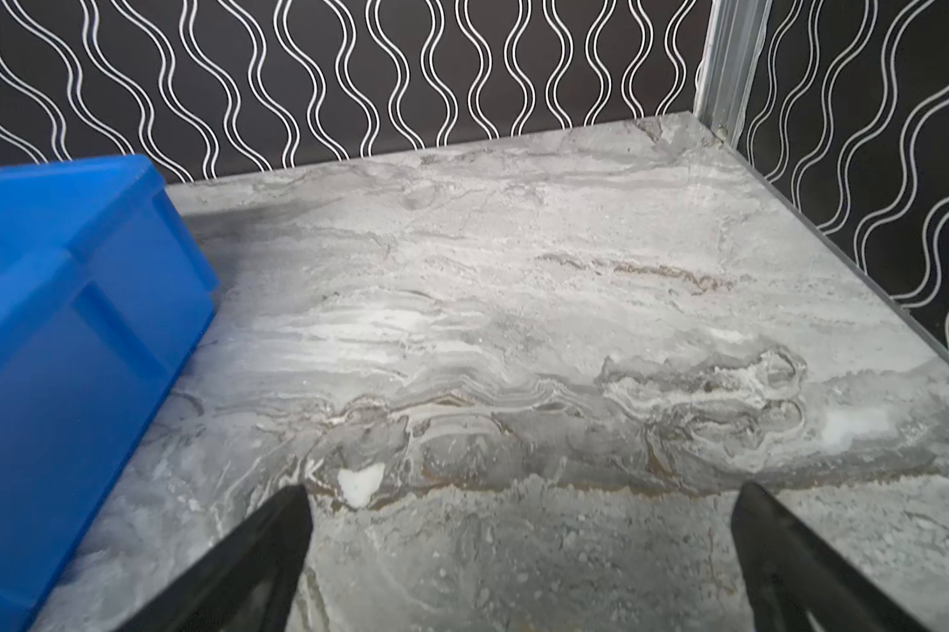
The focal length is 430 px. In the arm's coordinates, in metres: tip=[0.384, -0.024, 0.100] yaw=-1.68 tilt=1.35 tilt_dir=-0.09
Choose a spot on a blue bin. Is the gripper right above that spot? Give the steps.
Blue bin: pixel (71, 276)
Going straight down, the gripper lands at: (534, 627)
Error right in the image ~ -0.175 m
Error up in the image ~ 0.087 m
Image right, in the arm's axes = (cos(yaw), sin(yaw)) = (cos(-1.68), sin(-1.68)) = (-0.109, -0.994)
Image up, in the arm's axes = (-sin(yaw), cos(yaw)) = (0.994, -0.109)
Move = error right * image right + error up * image up = -0.175 * (-0.109, -0.994) + 0.087 * (0.994, -0.109) = (0.106, 0.164) m
Goal = tip + move = (0.384, -0.024) + (0.106, 0.164) = (0.490, 0.140) m
Distance to move = sqrt(0.106**2 + 0.164**2) = 0.195 m
Lined up (within 0.02 m)? 0.195 >= 0.02, so no
